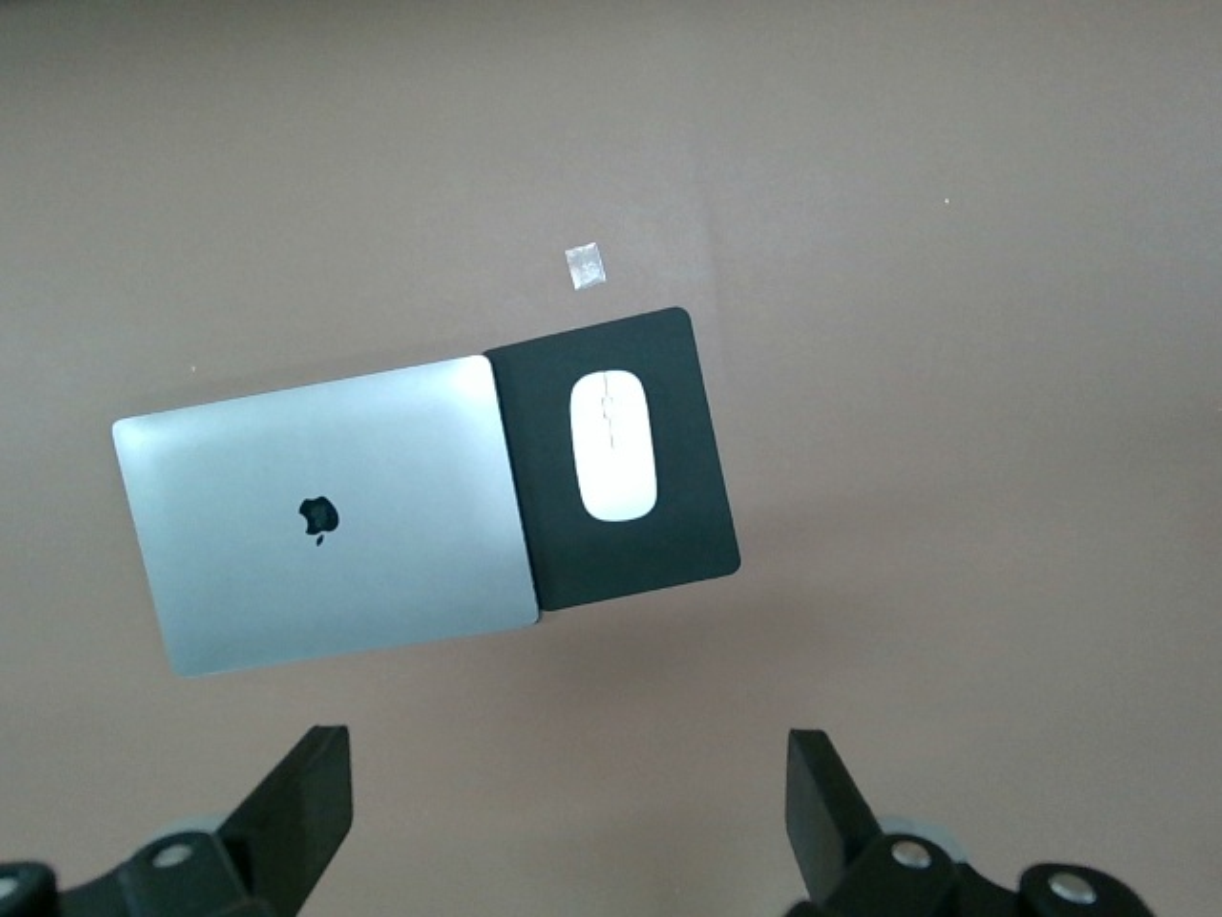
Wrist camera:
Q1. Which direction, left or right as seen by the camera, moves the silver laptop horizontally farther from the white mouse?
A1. Left.

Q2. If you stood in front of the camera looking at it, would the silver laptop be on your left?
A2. No.

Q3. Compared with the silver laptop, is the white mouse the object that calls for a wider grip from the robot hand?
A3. No.

